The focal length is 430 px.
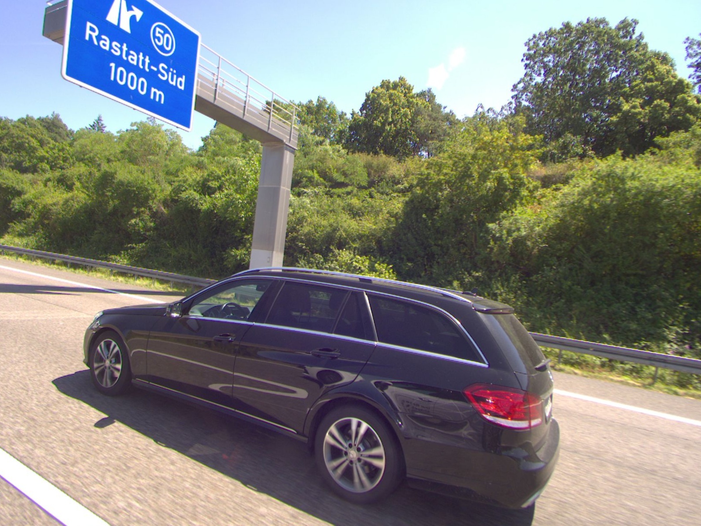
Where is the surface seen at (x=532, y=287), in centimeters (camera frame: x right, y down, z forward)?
(661, 87, 1612)

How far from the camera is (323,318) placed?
4924mm

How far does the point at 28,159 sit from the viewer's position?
52.8 metres

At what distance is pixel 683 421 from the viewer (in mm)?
7419

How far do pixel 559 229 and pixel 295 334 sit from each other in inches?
619

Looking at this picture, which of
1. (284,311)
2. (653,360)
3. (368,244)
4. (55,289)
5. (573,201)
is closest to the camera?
(284,311)

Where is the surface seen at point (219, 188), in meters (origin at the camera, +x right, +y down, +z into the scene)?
(-7.20, -3.91, 23.43)

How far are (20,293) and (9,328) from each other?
547cm

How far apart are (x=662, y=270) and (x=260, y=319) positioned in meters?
16.2

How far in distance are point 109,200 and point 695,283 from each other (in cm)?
2979

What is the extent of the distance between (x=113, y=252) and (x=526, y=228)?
23495 millimetres

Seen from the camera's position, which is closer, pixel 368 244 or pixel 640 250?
pixel 640 250

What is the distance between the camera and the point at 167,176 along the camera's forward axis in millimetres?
32839

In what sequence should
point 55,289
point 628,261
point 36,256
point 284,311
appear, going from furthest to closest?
point 36,256
point 628,261
point 55,289
point 284,311

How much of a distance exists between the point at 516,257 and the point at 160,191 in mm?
21988

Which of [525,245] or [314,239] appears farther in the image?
[314,239]

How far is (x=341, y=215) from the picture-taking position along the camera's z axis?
22.9m

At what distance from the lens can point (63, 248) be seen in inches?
1163

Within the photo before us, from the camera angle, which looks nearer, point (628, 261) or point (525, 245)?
point (628, 261)

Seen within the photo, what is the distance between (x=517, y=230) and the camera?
16.5 meters

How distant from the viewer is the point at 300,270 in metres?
19.9

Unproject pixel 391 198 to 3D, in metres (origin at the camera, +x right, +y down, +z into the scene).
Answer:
(2.13, -3.20, 22.70)

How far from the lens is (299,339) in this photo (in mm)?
3352
